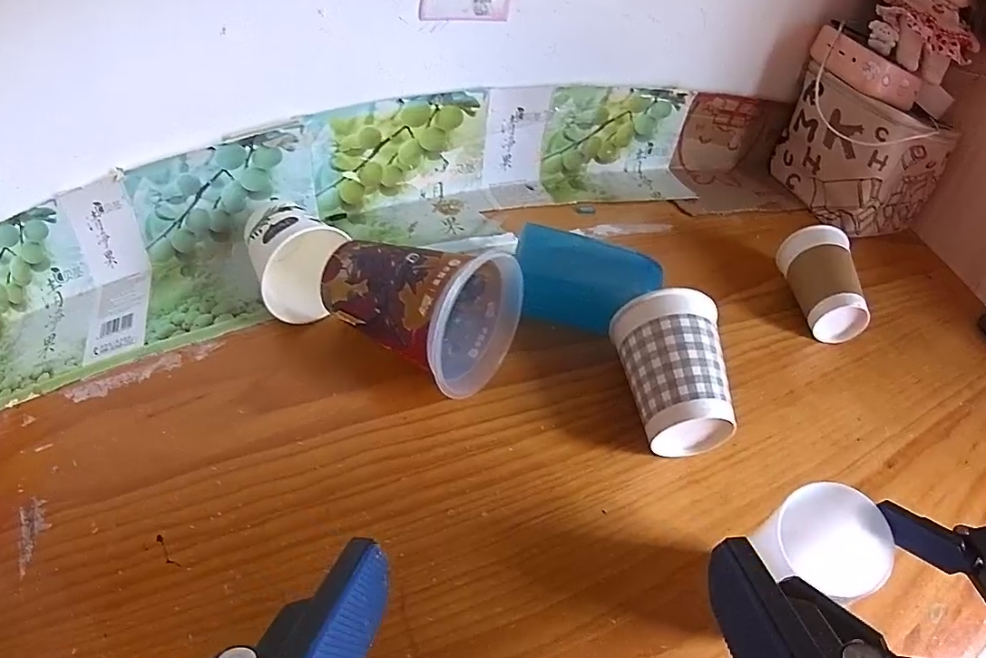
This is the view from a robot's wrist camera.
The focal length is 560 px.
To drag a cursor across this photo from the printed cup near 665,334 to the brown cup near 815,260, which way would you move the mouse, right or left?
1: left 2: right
2
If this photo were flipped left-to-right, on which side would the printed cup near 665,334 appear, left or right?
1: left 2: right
1
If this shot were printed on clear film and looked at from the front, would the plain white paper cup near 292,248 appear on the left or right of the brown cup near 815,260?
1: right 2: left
2
